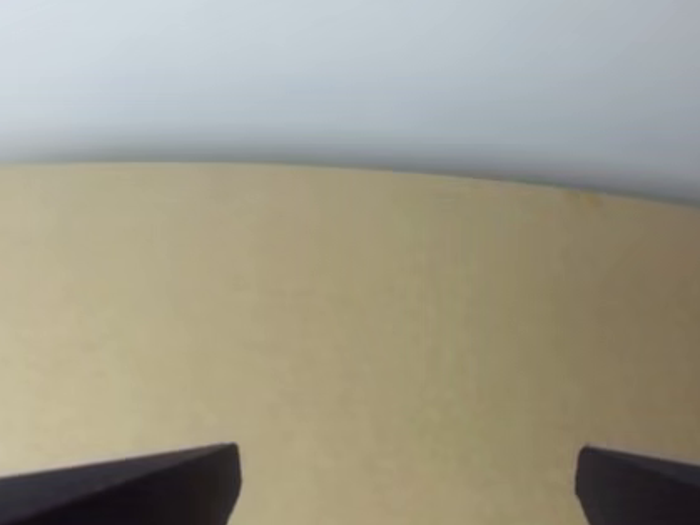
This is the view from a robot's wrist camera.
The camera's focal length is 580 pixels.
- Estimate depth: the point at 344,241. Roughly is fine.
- 44 cm.
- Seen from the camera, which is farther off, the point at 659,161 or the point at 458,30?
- The point at 659,161.
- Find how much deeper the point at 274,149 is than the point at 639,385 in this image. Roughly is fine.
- 23 cm.
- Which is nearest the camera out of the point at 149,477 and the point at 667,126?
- The point at 149,477.
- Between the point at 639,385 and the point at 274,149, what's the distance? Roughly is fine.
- 43 cm.
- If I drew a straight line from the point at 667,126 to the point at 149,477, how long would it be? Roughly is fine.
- 69 cm.
